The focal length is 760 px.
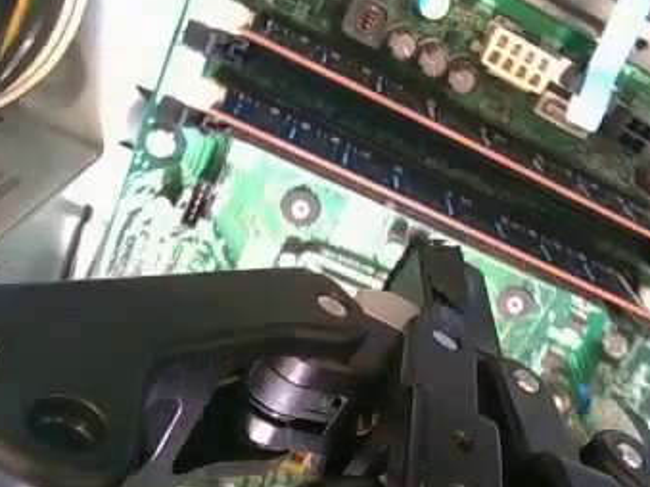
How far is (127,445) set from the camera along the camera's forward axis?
7.1cm

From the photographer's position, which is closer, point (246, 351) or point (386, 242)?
point (246, 351)

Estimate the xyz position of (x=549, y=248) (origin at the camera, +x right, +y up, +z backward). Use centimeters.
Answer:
(6.5, -0.1, -21.4)

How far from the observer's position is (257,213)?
0.234 metres

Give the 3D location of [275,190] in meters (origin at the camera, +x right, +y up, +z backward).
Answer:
(-0.014, 0.015, -0.232)

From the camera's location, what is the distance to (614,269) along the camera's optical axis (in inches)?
8.77

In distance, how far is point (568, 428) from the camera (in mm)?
113

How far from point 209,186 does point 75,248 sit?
51mm

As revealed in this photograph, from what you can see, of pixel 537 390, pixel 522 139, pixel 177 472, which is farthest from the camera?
pixel 522 139

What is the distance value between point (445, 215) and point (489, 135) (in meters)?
0.027

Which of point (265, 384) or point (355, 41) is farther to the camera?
point (355, 41)

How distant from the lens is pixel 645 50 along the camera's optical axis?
218mm

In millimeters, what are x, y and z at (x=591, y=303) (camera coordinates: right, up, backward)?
(87, -19, -238)

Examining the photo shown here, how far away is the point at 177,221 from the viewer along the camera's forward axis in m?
0.237

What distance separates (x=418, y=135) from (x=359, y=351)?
0.114 metres

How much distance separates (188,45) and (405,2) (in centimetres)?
5.7

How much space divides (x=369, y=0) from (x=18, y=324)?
0.149 metres

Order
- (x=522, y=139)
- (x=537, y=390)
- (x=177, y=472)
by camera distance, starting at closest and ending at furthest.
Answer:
1. (x=177, y=472)
2. (x=537, y=390)
3. (x=522, y=139)

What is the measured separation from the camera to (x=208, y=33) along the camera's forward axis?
0.198 meters

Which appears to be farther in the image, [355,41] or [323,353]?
[355,41]

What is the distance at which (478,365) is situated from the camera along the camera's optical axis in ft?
0.394

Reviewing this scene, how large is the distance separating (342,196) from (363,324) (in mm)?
118

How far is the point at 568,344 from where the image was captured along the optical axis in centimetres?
24.5
